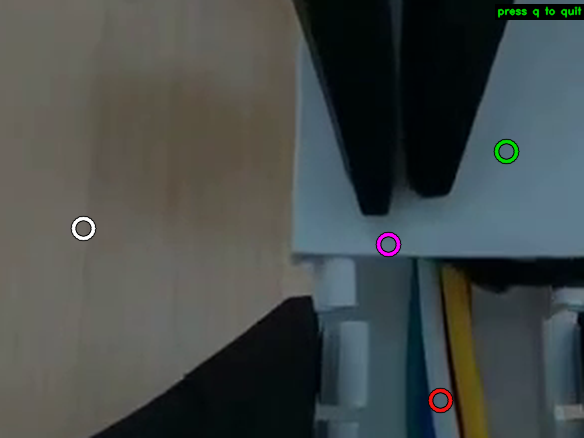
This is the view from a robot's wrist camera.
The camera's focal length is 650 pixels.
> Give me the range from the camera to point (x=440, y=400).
Approx. 12.1 centimeters.
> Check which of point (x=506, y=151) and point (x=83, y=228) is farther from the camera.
Point (x=83, y=228).
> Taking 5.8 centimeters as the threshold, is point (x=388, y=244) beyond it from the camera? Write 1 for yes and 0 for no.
1
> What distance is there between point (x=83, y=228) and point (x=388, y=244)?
Approx. 8.5 centimeters.
